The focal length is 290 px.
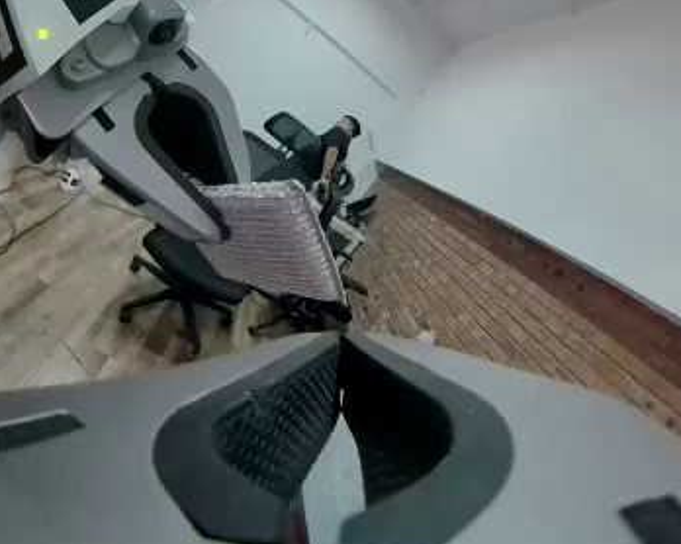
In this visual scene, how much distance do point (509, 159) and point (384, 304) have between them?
1159 millimetres

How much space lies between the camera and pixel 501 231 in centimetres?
144.2

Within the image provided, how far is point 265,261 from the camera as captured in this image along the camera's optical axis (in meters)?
0.19

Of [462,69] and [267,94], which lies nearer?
[462,69]

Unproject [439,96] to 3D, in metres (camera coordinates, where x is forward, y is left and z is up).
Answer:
(2.521, -1.021, 1.709)

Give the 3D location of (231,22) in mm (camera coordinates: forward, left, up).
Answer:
(2287, 1203, 2568)

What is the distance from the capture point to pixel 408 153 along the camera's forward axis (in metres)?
2.47

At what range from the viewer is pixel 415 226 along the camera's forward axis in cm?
211.5

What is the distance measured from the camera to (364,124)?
3033 millimetres

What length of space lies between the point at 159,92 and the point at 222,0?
140.81 inches

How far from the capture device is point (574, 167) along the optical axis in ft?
3.35

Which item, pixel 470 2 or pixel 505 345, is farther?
pixel 470 2

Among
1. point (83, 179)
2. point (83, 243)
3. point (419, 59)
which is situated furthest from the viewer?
point (419, 59)

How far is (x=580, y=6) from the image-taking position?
3.960ft

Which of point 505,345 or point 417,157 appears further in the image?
point 417,157

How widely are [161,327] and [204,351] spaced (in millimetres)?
264

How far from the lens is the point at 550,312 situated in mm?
1055

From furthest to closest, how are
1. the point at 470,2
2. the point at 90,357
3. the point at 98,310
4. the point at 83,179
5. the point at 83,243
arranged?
the point at 470,2 > the point at 83,179 > the point at 83,243 > the point at 98,310 > the point at 90,357

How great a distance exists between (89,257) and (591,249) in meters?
2.32

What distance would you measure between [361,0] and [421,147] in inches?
78.81

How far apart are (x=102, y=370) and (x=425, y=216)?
6.770 ft

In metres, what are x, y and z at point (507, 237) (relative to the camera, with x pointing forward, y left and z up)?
(1.387, -0.844, 0.137)

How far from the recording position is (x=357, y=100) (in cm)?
291.6
